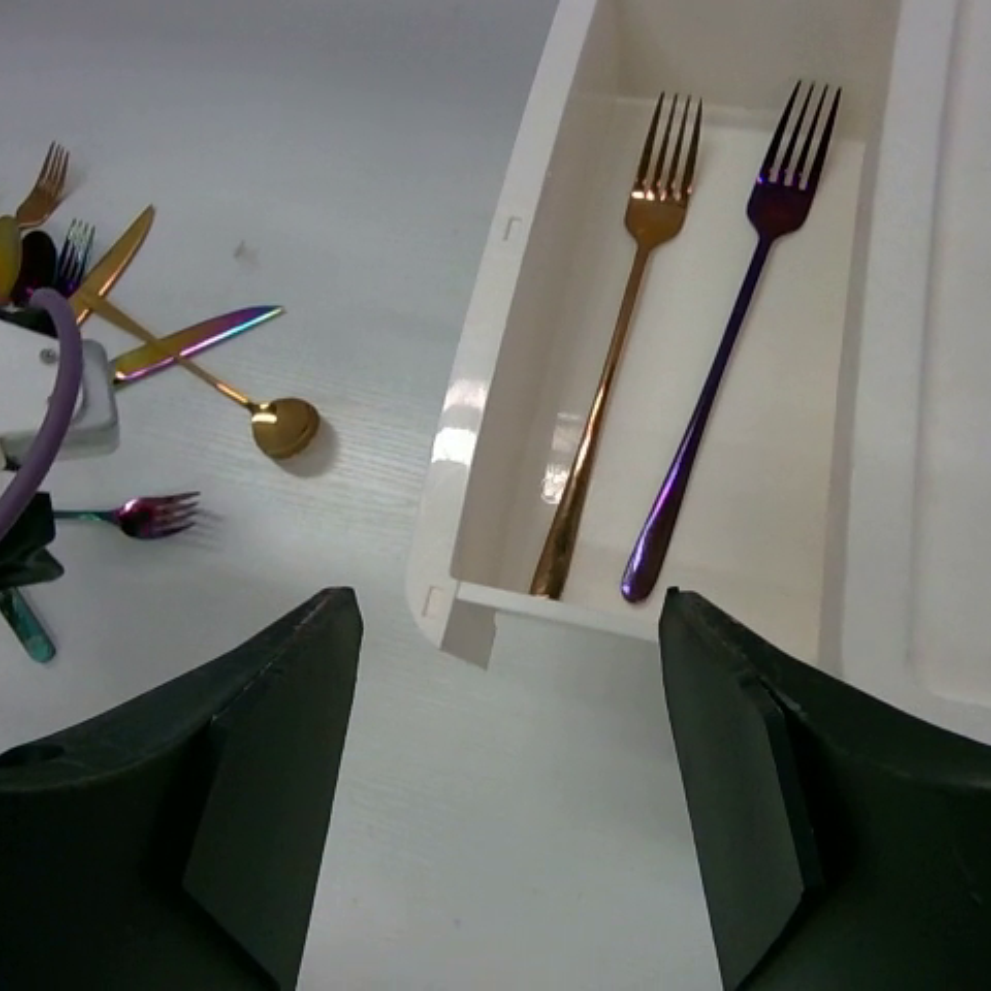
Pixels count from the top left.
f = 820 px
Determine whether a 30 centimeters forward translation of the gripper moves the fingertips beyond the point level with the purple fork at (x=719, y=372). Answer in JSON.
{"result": true}

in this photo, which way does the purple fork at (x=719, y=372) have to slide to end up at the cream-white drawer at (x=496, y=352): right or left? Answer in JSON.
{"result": "left"}

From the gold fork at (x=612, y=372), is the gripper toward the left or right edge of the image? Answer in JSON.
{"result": "left"}

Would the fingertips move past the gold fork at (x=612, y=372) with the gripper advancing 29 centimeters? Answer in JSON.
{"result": true}

